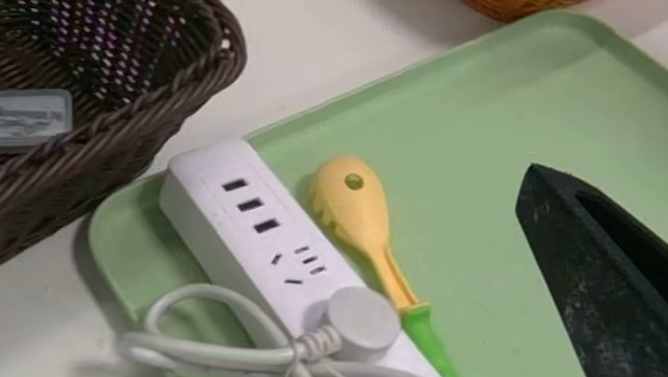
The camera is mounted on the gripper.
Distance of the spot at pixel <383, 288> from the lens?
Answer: 39.1cm
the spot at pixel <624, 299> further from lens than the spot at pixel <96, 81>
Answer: no
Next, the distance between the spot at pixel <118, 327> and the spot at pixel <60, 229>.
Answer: 6.4cm
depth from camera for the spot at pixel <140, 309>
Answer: 35.9cm
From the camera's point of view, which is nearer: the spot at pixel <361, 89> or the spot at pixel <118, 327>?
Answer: the spot at pixel <118, 327>
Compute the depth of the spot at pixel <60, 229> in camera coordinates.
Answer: 38.0cm
